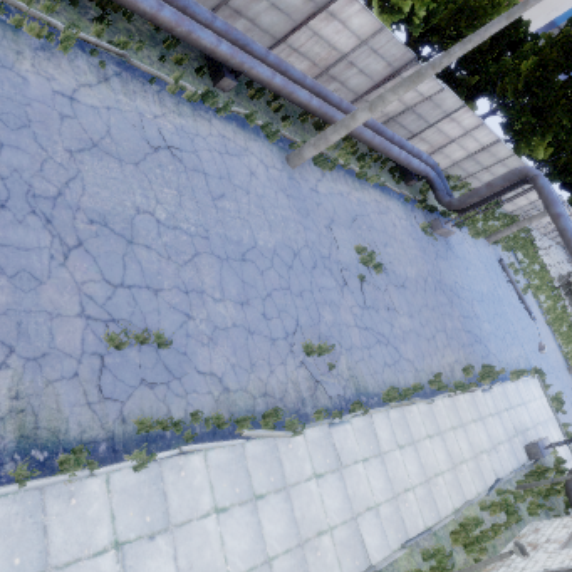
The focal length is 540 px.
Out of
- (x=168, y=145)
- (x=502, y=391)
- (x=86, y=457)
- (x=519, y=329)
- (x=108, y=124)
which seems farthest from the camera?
(x=519, y=329)

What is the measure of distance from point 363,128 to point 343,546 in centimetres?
1416

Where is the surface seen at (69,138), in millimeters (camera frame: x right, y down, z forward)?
(-4212, -2901, 10065)

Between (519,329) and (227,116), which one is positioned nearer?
(227,116)

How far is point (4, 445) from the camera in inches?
285

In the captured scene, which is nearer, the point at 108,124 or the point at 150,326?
the point at 150,326

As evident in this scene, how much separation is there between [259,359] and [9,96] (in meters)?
7.20

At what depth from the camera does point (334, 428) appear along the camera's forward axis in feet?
43.1

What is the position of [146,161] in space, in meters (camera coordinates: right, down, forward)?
(-3.09, -2.79, 11.57)

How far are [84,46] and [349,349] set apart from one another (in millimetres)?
10186

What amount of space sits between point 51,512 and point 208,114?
10402 millimetres

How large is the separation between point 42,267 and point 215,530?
204 inches

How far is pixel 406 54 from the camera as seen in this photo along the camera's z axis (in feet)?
68.8

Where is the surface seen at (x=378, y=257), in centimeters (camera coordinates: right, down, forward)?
(327, -112, 1923)

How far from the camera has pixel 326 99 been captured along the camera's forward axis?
18.9 metres

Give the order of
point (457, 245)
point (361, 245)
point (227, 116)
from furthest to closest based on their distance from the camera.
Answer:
point (457, 245) > point (361, 245) > point (227, 116)

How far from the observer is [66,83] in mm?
10546

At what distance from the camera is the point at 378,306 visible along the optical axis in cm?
1764

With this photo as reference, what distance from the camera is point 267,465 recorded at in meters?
10.9

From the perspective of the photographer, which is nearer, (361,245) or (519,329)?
(361,245)

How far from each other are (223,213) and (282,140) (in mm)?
5361

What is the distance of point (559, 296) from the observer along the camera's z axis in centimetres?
4296

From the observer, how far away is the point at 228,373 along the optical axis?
11.1m
